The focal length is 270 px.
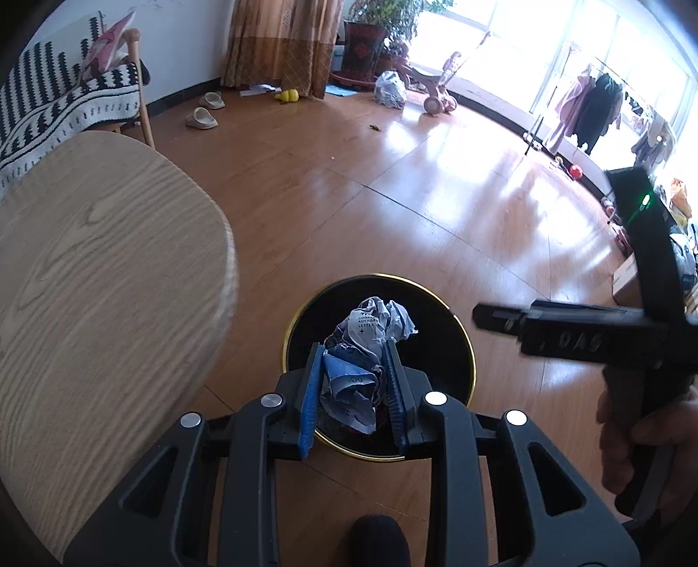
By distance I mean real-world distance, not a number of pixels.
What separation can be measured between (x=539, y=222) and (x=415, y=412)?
1.421 m

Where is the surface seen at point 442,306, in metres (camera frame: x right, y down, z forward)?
(0.128, 0.031, 0.355)

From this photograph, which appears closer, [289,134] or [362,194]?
[362,194]

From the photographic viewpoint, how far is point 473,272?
76.4 centimetres

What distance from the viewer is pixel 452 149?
1.310 m

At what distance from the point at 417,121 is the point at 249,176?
49.00 inches

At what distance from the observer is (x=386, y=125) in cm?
132.4

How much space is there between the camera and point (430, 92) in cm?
163.9

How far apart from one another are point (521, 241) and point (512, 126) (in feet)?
7.269

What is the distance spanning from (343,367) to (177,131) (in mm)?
1512

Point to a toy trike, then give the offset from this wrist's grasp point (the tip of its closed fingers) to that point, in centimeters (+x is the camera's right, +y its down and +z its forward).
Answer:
(436, 92), offset (67.5, -151.3, 147.6)

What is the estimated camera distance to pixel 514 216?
1035 mm

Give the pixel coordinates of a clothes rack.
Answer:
(589, 109)

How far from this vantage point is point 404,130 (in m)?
1.322

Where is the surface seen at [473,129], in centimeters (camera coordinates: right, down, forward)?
(99.8, -123.7, 172.6)

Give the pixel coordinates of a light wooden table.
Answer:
[87,284]

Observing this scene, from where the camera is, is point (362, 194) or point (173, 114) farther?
point (173, 114)

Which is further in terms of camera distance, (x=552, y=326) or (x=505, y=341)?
(x=505, y=341)

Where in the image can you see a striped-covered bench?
(66,105)

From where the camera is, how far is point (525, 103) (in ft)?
6.316

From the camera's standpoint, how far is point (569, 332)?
9.1 centimetres

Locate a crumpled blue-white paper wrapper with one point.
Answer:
[371,332]
